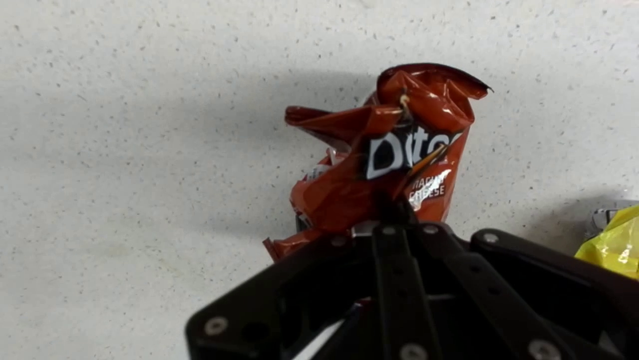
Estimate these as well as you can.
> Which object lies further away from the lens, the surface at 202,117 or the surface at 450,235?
surface at 202,117
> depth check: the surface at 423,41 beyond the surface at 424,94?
Yep
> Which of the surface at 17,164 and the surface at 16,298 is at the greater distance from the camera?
surface at 16,298
